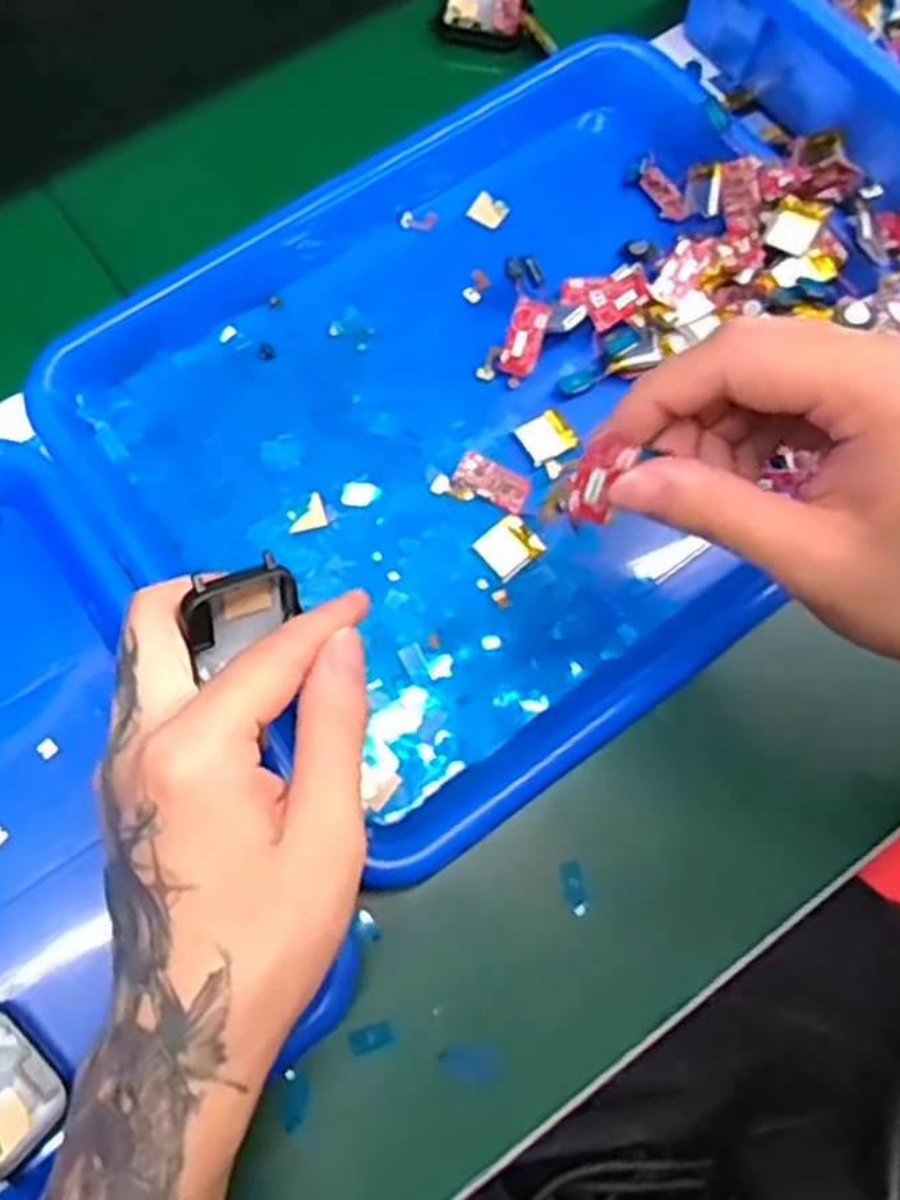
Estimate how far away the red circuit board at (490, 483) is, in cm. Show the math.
Opposite edges: (453, 470), (530, 494)
Real size ≈ 3.3 cm
Apparent size = √((530 - 453)² + (494 - 470)²) = 81 px
Focal length ≈ 930 px
Depth = focal length · real size / apparent size = 930 · 3.3 / 81 = 37.9 cm
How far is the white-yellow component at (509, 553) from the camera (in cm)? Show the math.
Opposite edges: (486, 567), (531, 528)
Real size ≈ 2.3 cm
Apparent size = √((531 - 486)² + (567 - 528)²) = 60 px
Depth = focal length · real size / apparent size = 930 · 2.3 / 60 = 35.6 cm
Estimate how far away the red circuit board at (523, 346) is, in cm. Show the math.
Opposite edges: (538, 300), (509, 382)
Real size ≈ 3.7 cm
Apparent size = √((538 - 509)² + (382 - 300)²) = 87 px
Depth = focal length · real size / apparent size = 930 · 3.7 / 87 = 39.6 cm
